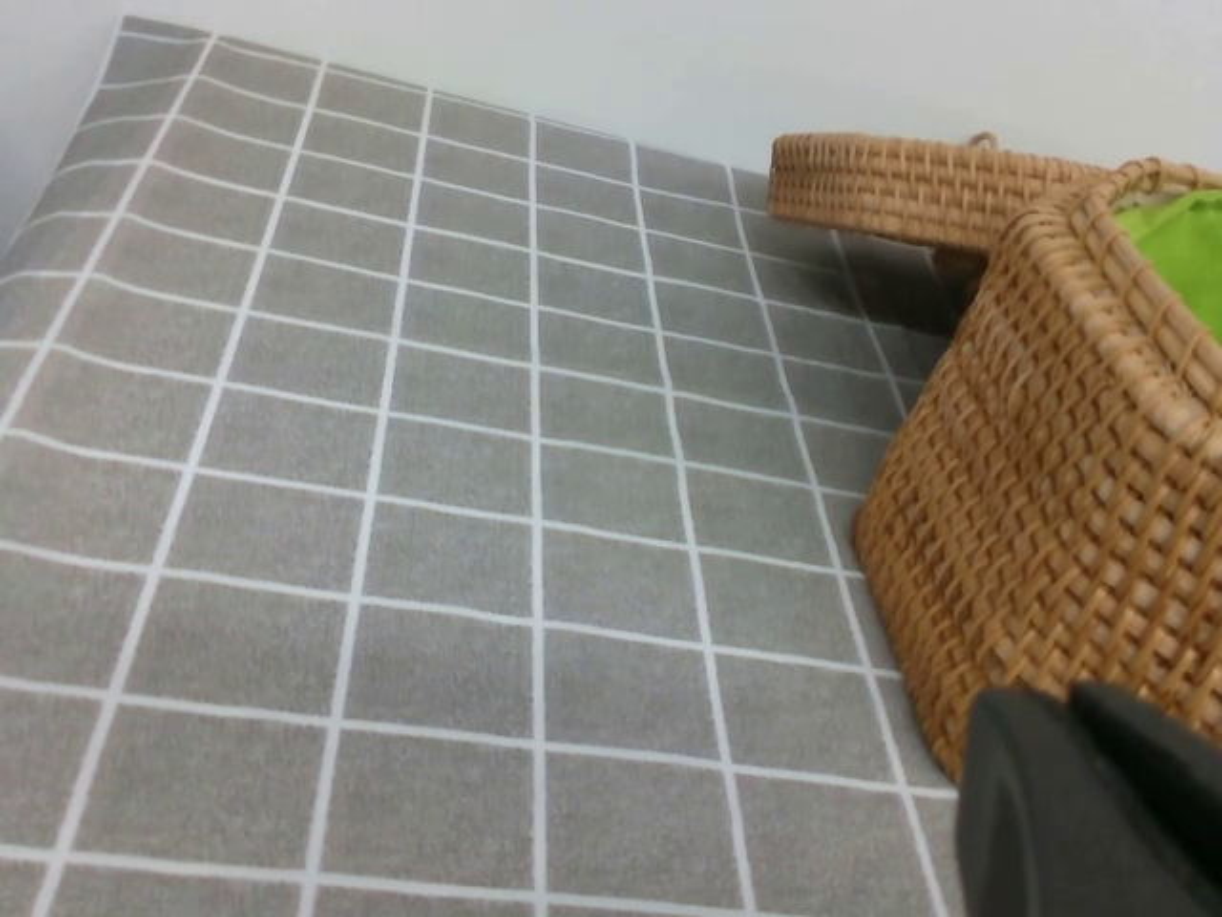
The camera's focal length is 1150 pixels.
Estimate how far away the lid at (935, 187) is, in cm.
51.4
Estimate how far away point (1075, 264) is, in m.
0.374
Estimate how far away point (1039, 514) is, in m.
0.366
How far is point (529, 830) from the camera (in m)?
0.330
